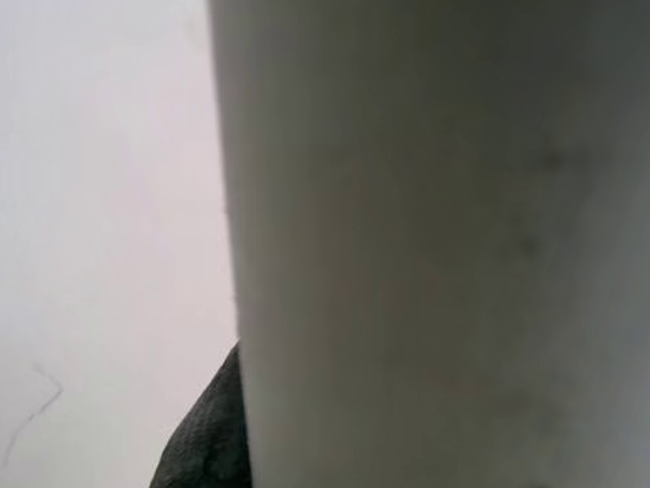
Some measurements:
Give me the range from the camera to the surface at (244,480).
approx. 6.8 centimeters
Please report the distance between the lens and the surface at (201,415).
approx. 7.2 centimeters
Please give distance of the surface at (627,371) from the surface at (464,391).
approx. 1.6 centimeters
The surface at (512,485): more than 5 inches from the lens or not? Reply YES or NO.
NO
